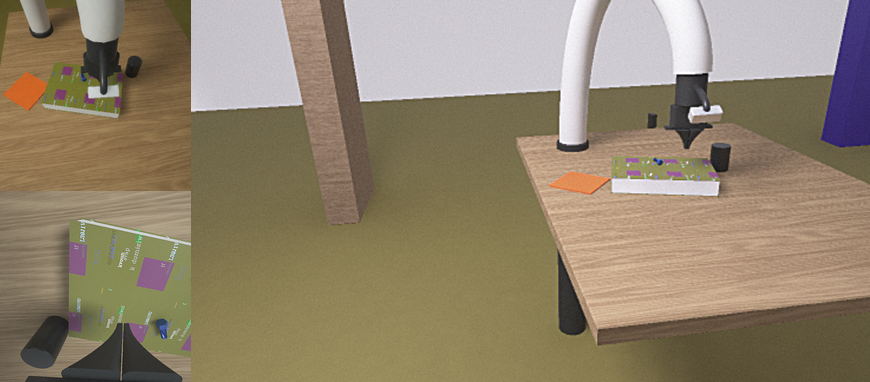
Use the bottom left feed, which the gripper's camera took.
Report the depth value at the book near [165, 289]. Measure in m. 0.137 meters
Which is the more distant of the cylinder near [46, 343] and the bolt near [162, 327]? the cylinder
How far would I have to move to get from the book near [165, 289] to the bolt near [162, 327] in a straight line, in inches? 1.8 inches
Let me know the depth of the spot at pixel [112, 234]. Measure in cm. 12.3 centimeters
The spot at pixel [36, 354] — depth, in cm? 19.2 centimeters
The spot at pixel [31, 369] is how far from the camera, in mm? 335 millimeters
